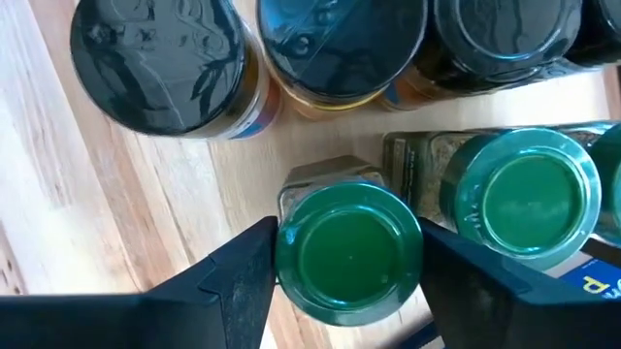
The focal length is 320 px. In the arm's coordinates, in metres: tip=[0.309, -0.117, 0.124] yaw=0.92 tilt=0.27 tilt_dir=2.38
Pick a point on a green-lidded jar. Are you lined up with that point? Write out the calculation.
Green-lidded jar: pixel (349, 253)
Spot straight below the gripper: (346, 229)
Error right in the picture ≈ -0.002 m
Error up in the picture ≈ -0.001 m
Picture right, in the arm's axes = (cos(yaw), sin(yaw)) = (cos(0.92), sin(0.92)) = (0.606, 0.796)
Picture up, in the arm's axes = (-sin(yaw), cos(yaw)) = (-0.796, 0.606)
Move = error right × picture right + error up × picture up = -0.002 × (0.606, 0.796) + (-0.001) × (-0.796, 0.606) = (0.000, -0.002) m
Target = tip + move = (0.309, -0.117) + (0.000, -0.002) = (0.309, -0.119) m
Length of the move = √(0.000² + (-0.002)²) = 0.002 m
Lined up (within 0.02 m)? 0.002 < 0.02, so yes
